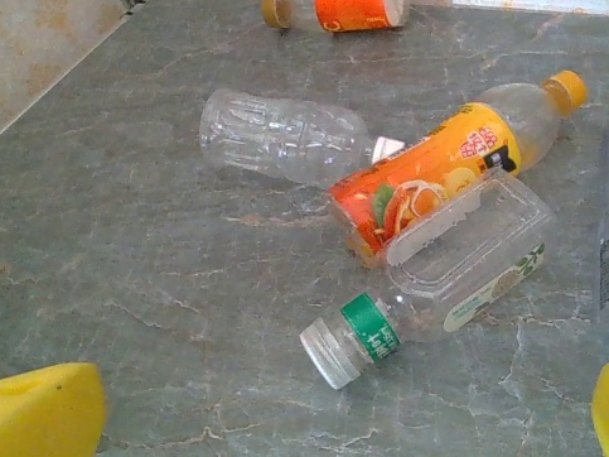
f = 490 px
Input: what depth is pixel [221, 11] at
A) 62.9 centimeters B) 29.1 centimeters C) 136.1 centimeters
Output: A
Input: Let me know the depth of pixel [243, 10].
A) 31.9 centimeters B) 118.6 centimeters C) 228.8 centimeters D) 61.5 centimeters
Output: D
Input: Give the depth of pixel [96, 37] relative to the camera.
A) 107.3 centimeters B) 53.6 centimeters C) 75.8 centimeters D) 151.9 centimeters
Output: C
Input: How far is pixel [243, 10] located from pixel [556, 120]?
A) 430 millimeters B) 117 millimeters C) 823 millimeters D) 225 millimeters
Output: A
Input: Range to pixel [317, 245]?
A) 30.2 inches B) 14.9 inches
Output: B
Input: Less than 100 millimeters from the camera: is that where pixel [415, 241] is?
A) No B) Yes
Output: A
